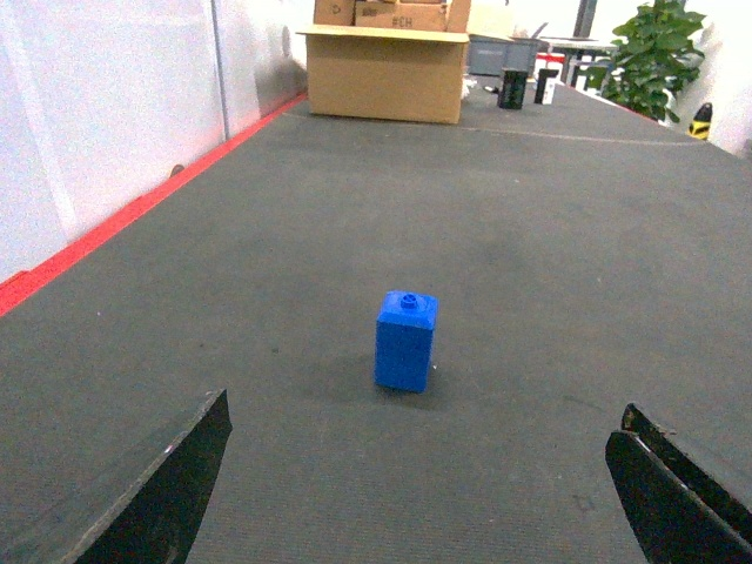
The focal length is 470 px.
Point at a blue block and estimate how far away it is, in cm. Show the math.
Location: (405, 341)
Opposite edges: (397, 388), (410, 293)
Size in the image = √((410 - 397)² + (388 - 293)²) = 96 px
Actual size ≈ 8.4 cm
Distance from the camera = focal length · actual size / size in the image = 470 · 8.4 / 96 = 41.1 cm
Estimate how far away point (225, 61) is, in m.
1.123
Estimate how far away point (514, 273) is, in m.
0.607
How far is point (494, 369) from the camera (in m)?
0.437
